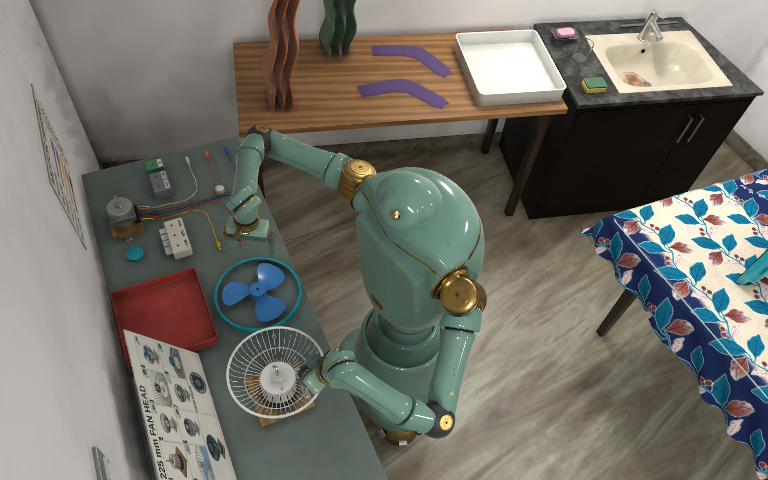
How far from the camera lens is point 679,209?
94.68 inches

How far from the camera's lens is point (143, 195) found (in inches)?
86.27

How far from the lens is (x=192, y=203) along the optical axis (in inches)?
86.10

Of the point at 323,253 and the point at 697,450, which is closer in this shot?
the point at 697,450

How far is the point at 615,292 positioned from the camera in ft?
10.076

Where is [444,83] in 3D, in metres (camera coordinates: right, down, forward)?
(0.266, -0.688, 2.692)

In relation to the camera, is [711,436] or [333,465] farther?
[711,436]

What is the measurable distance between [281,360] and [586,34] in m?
2.216

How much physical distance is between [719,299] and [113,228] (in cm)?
211.8

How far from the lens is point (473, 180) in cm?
345.2

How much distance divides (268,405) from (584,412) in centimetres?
160.1

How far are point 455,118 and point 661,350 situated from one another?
4.858ft

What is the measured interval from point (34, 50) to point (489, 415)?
7.380 feet

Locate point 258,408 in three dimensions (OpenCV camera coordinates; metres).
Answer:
(-0.359, 0.482, 1.749)

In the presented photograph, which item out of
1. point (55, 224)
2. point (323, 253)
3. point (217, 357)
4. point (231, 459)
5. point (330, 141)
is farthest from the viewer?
point (330, 141)

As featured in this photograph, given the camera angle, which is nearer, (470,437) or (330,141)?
(470,437)

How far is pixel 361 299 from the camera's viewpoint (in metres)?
2.933

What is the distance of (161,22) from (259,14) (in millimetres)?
416

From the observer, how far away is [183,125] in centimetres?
309.6

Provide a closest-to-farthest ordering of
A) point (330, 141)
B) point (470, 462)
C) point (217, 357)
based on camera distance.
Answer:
point (217, 357), point (470, 462), point (330, 141)

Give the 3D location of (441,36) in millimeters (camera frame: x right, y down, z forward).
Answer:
(272, -963, 2896)

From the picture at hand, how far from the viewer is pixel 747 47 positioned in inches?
133.33

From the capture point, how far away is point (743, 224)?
238.4 cm
